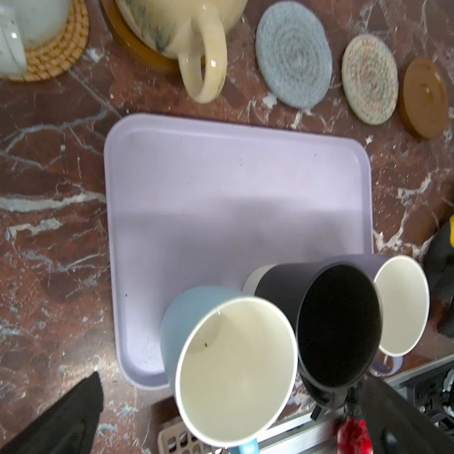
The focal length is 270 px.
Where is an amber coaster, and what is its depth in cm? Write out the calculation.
Position in the image: (423, 89)
Endpoints: (424, 59), (424, 137)
Size in pixels = 137 - 59 = 78 px
Physical size: about 10.8 cm
Distance = focal length * physical size / size in pixels = 270 * 10.8 / 78 = 37.4 cm
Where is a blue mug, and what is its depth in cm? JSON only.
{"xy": [239, 364], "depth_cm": 21.9}
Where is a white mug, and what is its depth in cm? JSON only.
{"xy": [1, 27], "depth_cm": 12.9}
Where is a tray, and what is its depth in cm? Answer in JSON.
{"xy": [228, 199], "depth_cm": 27.3}
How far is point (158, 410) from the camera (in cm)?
24.7
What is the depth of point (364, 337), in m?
0.223
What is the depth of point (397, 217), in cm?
38.8
